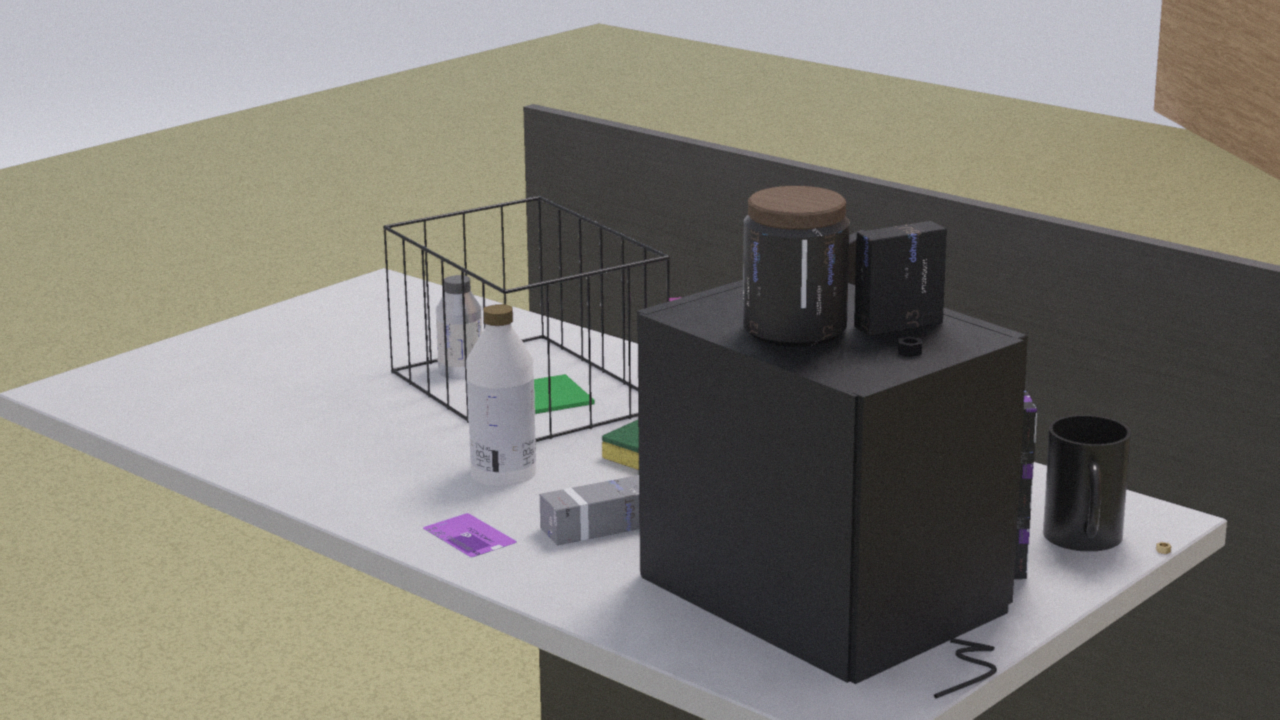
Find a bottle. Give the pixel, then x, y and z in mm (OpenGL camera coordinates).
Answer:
(501,403), at (-138, -43, -2203)

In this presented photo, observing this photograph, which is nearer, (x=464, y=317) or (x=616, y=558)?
(x=616, y=558)

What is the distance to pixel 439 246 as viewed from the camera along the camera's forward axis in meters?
5.800

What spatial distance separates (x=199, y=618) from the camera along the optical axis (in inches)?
150.85

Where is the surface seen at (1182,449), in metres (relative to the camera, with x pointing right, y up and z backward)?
(0.611, -0.101, -2.484)

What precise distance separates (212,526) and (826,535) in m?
2.556

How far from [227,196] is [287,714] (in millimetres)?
2984

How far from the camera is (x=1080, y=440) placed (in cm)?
211.8

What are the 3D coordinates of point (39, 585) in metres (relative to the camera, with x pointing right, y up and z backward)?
(-1.078, -0.405, -3.957)

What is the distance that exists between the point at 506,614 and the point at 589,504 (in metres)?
0.163

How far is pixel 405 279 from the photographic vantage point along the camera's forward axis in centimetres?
245.5

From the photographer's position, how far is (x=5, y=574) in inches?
157.49

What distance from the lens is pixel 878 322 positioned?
6.187ft

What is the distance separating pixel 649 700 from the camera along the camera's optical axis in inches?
126.08

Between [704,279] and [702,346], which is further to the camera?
[704,279]

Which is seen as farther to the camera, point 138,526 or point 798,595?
point 138,526

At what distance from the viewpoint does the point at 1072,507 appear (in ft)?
6.788

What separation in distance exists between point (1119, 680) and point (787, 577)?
0.899 meters
